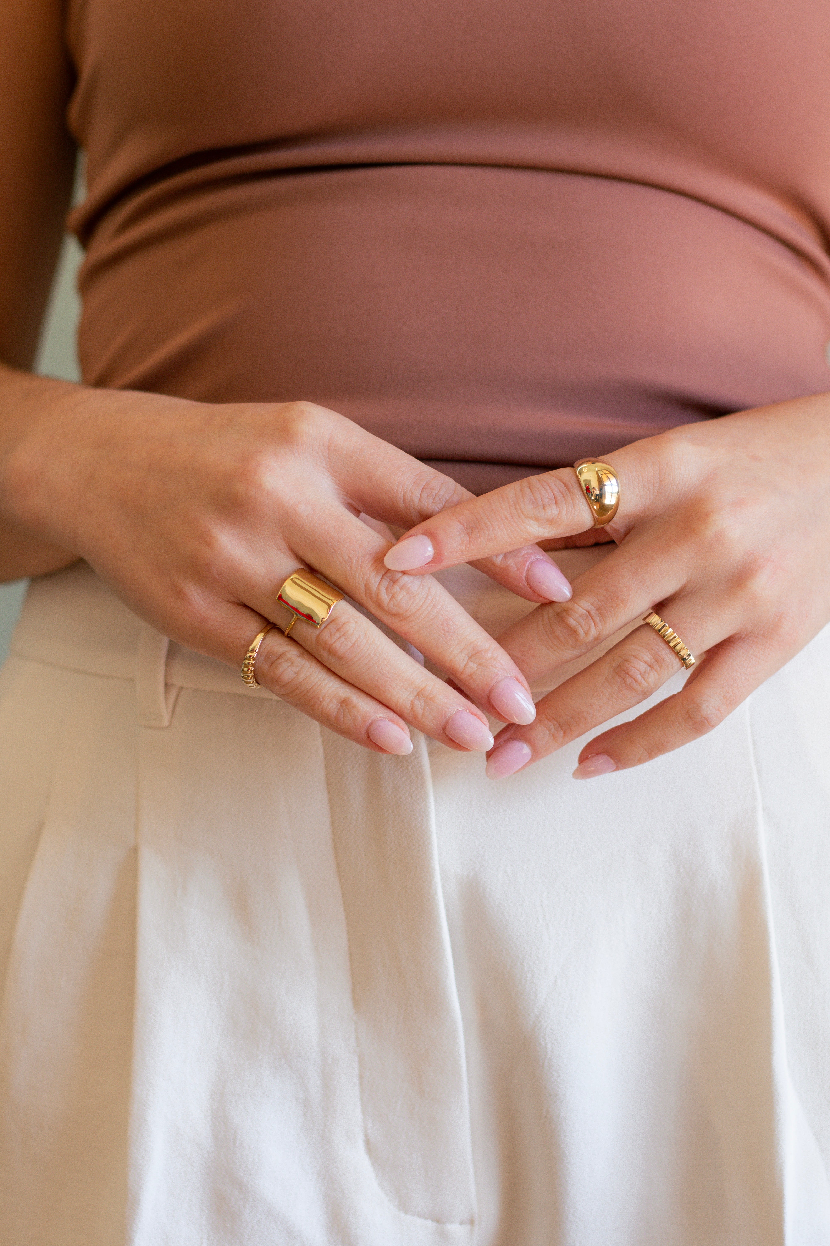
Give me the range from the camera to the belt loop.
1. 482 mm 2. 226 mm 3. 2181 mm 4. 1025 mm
1. 482 mm
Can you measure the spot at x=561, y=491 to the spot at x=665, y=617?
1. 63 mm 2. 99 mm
1. 63 mm
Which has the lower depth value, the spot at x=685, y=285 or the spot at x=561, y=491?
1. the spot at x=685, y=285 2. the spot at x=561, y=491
2. the spot at x=561, y=491
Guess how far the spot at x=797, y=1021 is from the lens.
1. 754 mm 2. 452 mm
2. 452 mm
